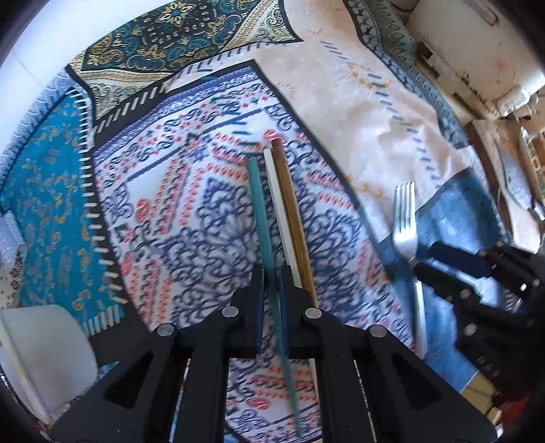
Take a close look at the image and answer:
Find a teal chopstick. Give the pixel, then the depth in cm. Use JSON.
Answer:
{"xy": [260, 211], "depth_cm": 13.0}

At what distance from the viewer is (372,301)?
0.421 feet

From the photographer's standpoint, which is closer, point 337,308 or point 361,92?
point 337,308

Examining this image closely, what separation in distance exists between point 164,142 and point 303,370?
0.632 ft

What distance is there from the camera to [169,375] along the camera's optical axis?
0.154 ft

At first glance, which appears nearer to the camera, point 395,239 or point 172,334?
point 172,334

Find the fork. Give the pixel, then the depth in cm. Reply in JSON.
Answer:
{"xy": [405, 222], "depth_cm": 13.8}

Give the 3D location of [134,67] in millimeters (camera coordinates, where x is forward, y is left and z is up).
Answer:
(139, 146, 160)

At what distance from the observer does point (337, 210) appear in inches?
5.26

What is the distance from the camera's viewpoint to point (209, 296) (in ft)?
0.40

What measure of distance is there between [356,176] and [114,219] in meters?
0.18

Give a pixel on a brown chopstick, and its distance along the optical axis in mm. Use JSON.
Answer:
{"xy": [292, 211], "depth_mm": 125}

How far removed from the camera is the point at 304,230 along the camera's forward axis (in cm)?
13.1

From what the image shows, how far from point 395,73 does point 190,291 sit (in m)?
0.31

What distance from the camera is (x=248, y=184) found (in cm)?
13.5

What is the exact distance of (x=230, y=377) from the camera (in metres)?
0.11

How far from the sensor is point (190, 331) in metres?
0.07

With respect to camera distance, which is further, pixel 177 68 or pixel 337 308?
pixel 177 68

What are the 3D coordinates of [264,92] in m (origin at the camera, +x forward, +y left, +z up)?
(0.148, 0.007, 0.103)
